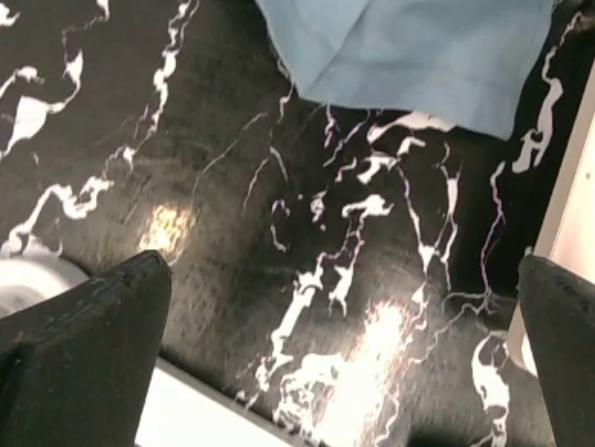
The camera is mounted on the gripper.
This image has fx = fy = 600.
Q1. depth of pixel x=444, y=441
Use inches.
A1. 11.1 in or so.

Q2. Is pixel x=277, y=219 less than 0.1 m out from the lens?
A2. No

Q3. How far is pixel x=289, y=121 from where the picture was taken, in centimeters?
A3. Depth: 28.0 cm.

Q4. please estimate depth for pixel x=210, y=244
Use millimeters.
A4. Roughly 278 mm.

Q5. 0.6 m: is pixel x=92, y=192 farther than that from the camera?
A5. No

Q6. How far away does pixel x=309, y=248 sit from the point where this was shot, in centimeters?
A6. 28.0 cm from the camera.

